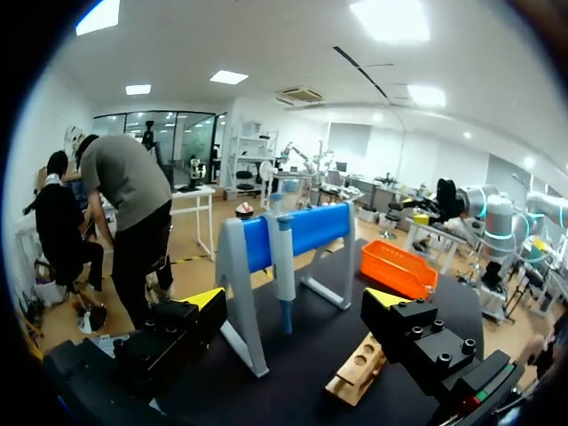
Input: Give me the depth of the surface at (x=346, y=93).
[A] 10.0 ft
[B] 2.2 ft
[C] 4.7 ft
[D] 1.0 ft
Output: [A] 10.0 ft
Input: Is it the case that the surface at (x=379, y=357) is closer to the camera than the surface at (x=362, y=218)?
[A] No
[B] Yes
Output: [B] Yes
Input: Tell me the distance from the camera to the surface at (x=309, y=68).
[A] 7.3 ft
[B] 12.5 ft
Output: [A] 7.3 ft
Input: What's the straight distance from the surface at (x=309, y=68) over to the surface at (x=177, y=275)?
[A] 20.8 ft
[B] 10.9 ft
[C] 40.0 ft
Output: [B] 10.9 ft
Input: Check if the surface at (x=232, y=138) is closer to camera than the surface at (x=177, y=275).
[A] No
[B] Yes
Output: [A] No
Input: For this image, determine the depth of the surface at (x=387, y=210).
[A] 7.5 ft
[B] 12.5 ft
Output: [B] 12.5 ft
